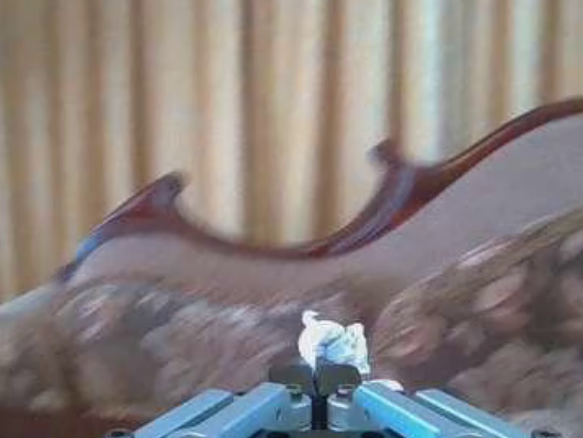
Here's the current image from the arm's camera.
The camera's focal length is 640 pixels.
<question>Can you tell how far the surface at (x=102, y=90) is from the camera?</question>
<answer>Looks like 2.21 m.</answer>
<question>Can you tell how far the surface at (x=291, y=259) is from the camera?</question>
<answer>Looks like 1.60 m.</answer>
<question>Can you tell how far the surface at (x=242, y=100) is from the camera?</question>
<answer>Looks like 2.11 m.</answer>
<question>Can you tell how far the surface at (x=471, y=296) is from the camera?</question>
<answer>Looks like 1.30 m.</answer>
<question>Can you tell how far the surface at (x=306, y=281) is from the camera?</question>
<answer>Looks like 1.51 m.</answer>
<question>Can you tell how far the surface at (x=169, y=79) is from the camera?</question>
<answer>Looks like 2.18 m.</answer>
